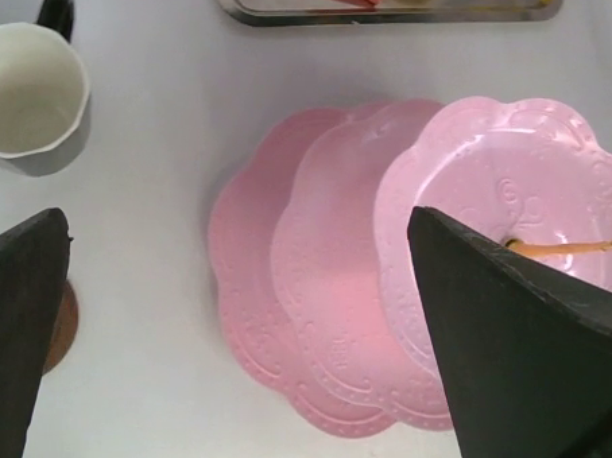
**Question:** Would cropping away the left half of the photo leave the black mug at 15,96 in it?
**Answer:** No

**Question:** If the gripper's shell got scuffed by the black mug at 15,96, which side, right or left in the camera's view, would the scuff least likely be on?
**Answer:** Right

